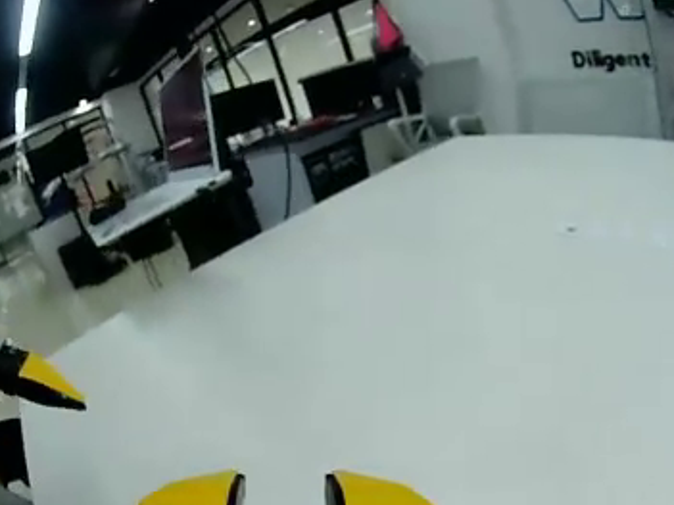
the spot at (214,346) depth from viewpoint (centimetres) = 38.9
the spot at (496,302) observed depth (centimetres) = 34.6
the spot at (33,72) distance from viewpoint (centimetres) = 315.7
